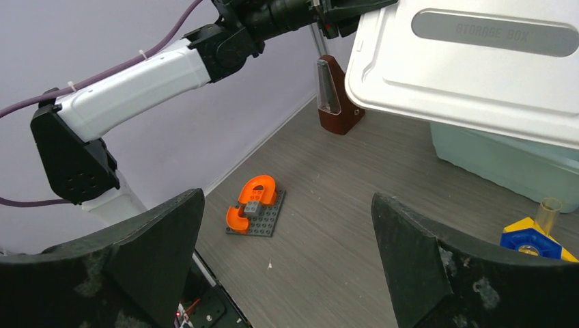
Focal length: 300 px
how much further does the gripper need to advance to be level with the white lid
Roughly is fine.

20 centimetres.

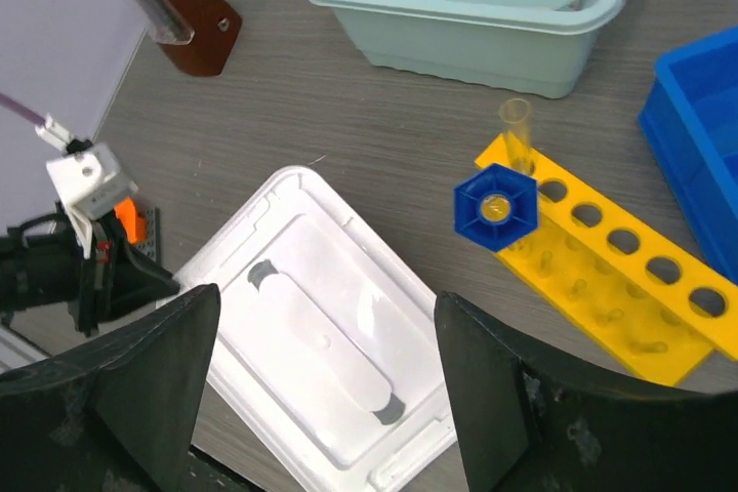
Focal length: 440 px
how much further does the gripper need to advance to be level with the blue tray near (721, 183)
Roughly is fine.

16 centimetres.

